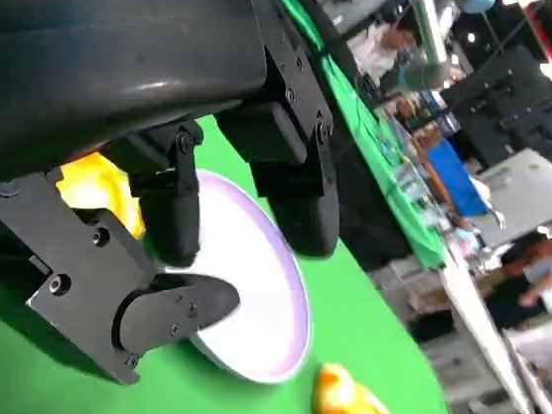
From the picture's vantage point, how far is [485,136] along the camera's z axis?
226.5 centimetres

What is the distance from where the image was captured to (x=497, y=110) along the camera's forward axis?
7.374 ft

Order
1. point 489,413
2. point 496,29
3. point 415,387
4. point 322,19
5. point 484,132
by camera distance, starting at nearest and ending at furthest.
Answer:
point 415,387 → point 322,19 → point 484,132 → point 489,413 → point 496,29

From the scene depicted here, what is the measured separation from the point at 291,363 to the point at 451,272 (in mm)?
1087

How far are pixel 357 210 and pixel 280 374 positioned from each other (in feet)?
2.600

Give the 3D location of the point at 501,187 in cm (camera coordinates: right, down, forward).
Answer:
(87.8, -7.8, 151.3)

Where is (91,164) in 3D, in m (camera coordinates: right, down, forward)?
(-0.105, -0.024, 0.221)

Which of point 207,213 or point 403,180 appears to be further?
point 403,180

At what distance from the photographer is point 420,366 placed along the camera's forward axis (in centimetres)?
70.2

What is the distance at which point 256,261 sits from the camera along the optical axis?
15.98 inches

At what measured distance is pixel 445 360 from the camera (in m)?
1.308

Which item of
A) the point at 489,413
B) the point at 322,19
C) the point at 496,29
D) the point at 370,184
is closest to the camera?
the point at 370,184

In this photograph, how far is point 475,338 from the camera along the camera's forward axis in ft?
3.844

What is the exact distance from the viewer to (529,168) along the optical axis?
4.986 feet

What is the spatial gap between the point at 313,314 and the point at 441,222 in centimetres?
86.6

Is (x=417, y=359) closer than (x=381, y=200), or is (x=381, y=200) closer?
(x=417, y=359)

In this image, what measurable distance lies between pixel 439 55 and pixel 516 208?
643 millimetres

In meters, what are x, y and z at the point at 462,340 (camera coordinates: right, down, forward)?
(0.593, 0.426, 1.252)

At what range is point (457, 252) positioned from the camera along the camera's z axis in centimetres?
160.9

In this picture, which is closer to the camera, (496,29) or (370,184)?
(370,184)

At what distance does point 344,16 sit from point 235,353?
158.9 centimetres

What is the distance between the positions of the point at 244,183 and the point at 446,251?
86.8 centimetres

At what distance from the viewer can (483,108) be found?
7.532 ft
